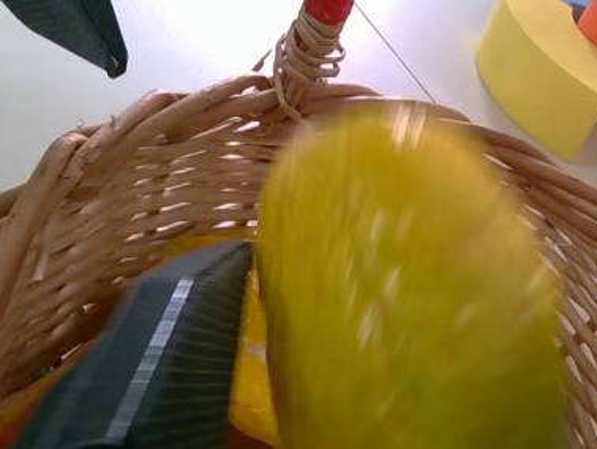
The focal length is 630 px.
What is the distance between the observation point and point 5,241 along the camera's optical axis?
0.123m

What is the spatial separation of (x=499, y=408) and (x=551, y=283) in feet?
0.069

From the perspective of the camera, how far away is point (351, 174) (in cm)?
9.5

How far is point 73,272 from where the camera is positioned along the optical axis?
0.528 ft

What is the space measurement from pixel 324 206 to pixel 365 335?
22 mm

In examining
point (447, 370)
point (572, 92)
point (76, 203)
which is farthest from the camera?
point (572, 92)

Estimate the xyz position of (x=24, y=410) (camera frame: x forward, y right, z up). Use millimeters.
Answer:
(145, -60, -41)

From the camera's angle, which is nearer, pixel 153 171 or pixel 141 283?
pixel 141 283

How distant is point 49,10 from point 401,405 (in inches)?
4.42

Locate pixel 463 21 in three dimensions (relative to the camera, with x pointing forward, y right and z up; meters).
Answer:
(0.452, 0.123, 0.151)

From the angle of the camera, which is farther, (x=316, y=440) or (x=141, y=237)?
(x=141, y=237)

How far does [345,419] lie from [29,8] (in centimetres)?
11.4

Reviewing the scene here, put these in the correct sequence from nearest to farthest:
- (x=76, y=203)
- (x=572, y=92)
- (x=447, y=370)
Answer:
1. (x=447, y=370)
2. (x=76, y=203)
3. (x=572, y=92)

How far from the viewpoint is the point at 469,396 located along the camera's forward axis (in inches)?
3.03

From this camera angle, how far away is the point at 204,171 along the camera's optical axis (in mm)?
180

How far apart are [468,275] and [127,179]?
0.344 ft

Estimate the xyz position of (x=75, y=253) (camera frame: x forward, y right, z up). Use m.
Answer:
(0.158, -0.054, -0.007)

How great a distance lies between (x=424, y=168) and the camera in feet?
0.300

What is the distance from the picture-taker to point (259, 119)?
0.179m

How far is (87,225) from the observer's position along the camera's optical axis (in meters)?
0.158

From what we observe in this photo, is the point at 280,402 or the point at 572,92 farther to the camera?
the point at 572,92

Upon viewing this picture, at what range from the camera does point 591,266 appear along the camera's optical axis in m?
0.189

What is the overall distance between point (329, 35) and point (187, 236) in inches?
2.79
